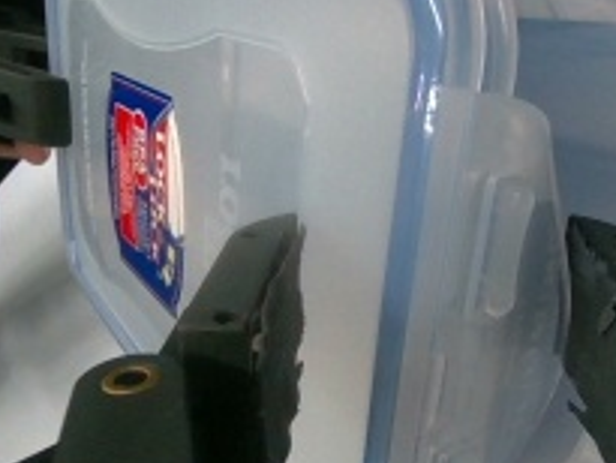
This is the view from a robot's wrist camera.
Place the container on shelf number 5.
**Camera distance of the box near x=332, y=106? (Unit: cm) Roughly is fine. Write numbers in words.**
nine centimetres

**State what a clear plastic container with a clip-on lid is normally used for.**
It is normally used for storing food and keeping it fresh.

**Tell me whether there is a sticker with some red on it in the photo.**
Yes, there is a sticker with some red on it.

**What's the distance from my viewpoint to point x=386, y=37? (Unit: cm) Roughly is fine. Write numbers in words.**
eight centimetres

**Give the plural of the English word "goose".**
Geese

**What's the range from the camera to point x=280, y=31? (Unit: cm) Roughly is fine. Write numbers in words.**
eleven centimetres

**What is the true 3D distance from the box near x=332, y=106 to point x=280, y=31? (Unit: cm) Roughly is fine. Write numbers in words.**
two centimetres

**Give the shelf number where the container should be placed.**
Shelf 5

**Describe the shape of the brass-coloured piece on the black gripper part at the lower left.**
A round ring

